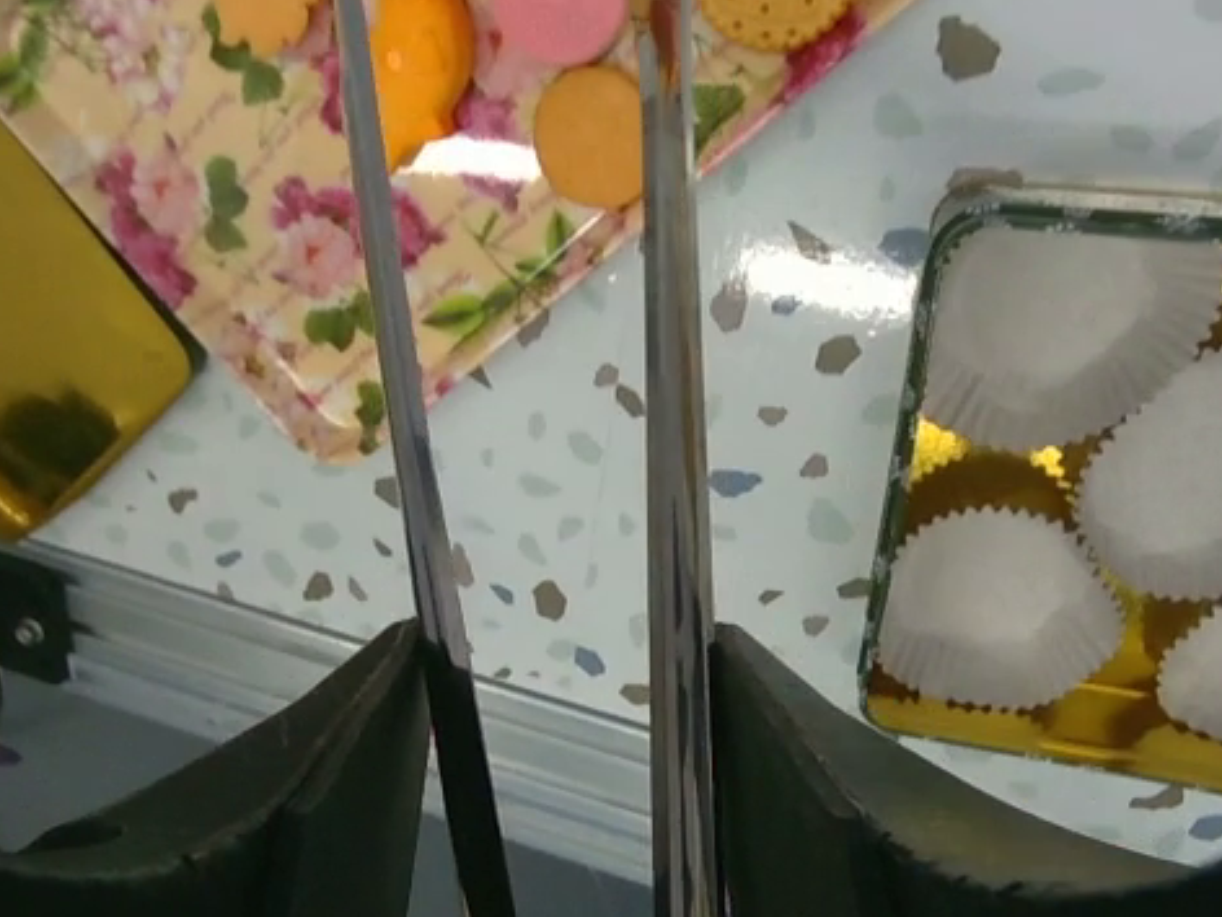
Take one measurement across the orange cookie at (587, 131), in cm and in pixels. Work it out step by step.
Real span: about 4.1 cm
Opposite edges: (585, 69), (591, 206)
Apparent span = sqrt((591 - 585)^2 + (206 - 69)^2) = 137 px
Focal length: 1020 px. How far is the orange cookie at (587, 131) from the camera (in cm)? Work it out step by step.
Depth = focal length * real span / apparent span = 1020 * 4.1 / 137 = 30.5 cm
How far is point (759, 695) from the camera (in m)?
0.11
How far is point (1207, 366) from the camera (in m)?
0.28
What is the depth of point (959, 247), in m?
0.28
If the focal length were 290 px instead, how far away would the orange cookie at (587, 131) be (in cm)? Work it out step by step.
Depth = focal length * real span / apparent span = 290 * 4.1 / 137 = 8.7 cm
